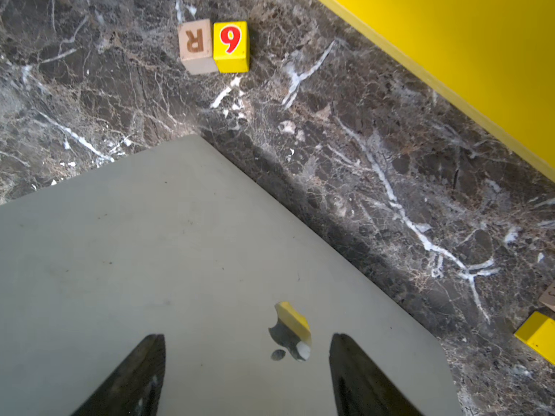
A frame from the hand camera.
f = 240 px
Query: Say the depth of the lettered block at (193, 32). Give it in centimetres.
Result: 21.3
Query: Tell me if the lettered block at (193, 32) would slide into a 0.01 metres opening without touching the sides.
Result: No.
